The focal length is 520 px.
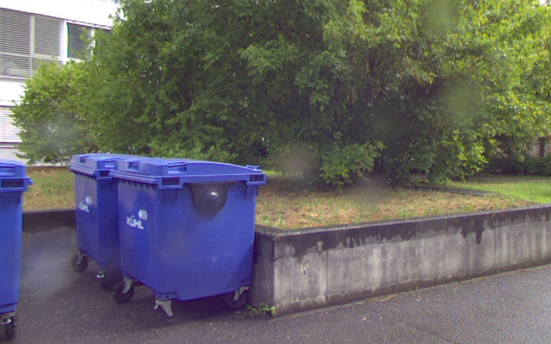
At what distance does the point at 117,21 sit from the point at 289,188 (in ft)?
13.4

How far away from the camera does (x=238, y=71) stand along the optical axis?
33.3 feet

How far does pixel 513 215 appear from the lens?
654 cm

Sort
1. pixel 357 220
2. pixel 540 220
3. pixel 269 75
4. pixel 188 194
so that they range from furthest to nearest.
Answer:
pixel 269 75
pixel 540 220
pixel 357 220
pixel 188 194

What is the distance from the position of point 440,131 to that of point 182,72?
5.10m

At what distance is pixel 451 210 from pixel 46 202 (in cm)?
551

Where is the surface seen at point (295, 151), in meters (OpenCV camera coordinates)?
(0.37, -0.35, 9.26)

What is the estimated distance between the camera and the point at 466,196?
836 cm

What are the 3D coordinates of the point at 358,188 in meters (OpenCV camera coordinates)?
(1.54, 0.29, 9.69)

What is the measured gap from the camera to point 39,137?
47.3 ft

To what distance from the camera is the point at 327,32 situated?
6992 millimetres

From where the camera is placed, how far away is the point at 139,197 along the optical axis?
15.4 ft

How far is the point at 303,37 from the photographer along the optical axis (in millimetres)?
8586

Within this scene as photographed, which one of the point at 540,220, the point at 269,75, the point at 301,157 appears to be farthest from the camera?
the point at 269,75

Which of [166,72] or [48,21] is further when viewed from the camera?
[48,21]

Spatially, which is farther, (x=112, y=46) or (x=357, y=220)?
(x=112, y=46)

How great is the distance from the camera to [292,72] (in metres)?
8.35

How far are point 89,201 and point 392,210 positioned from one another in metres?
3.41

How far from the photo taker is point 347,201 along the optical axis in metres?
7.30

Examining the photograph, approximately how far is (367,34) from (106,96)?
457 cm

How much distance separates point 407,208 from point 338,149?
9.78 ft

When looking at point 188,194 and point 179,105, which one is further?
point 179,105

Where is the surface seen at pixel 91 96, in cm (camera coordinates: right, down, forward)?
(-354, -142, 1033)
